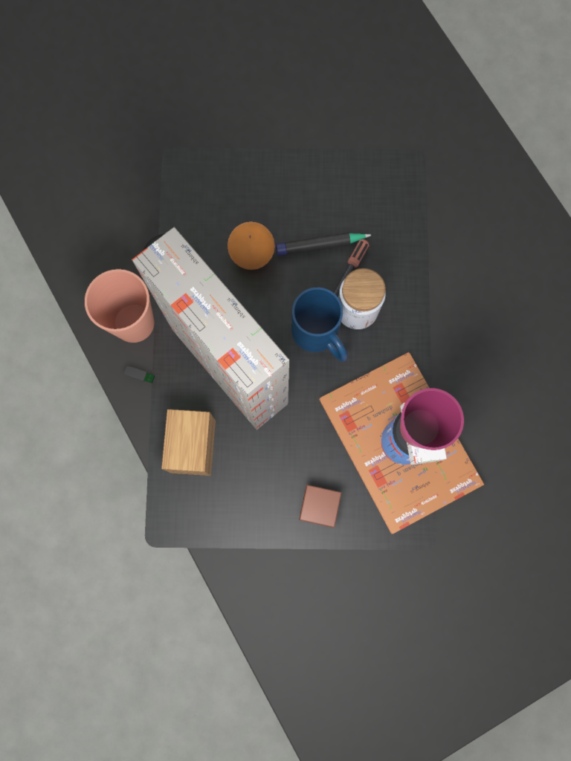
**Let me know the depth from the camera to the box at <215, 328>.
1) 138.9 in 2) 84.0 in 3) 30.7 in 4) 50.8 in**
3)

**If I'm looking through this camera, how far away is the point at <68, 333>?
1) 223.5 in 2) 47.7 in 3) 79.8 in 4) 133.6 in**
3)

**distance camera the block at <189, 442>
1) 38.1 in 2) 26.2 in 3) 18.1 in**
1)

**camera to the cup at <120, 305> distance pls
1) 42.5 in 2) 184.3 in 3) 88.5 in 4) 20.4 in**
1)

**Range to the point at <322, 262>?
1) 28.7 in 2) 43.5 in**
2)

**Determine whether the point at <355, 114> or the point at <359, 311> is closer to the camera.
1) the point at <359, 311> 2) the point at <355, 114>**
1)

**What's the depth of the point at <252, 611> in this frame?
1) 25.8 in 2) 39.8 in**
2)

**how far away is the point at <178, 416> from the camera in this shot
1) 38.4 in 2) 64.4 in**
1)

